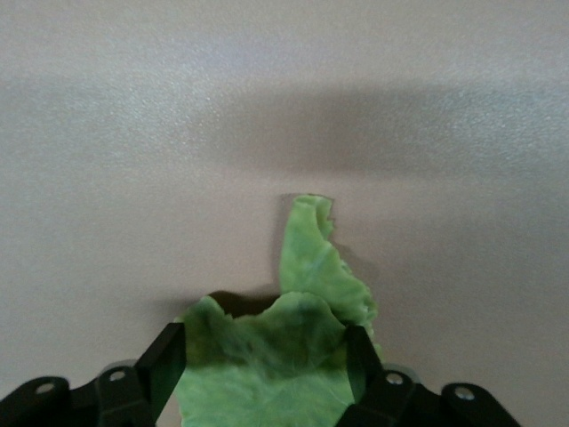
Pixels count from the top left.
Operator: What's the range from the camera to pixel column 494, row 219 (inches)? Leave out the unit.
Robot: 5.5
Operator: What distance separates pixel column 98, row 13 from the green leaf located at column 310, row 258 (inches)? Leave out the unit.
Robot: 4.7
Operator: I'm wondering how far pixel column 436, row 237 is from pixel column 494, row 219. (Unit: inches) Leave out the unit.
Robot: 1.0
Operator: What distance separates pixel column 411, row 311 from pixel column 296, row 37 (inches)? Leave out the unit.
Robot: 4.8
Operator: Can you tell if the green leaf located at column 310, row 258 is more than 4 inches away from the camera?
Robot: Yes
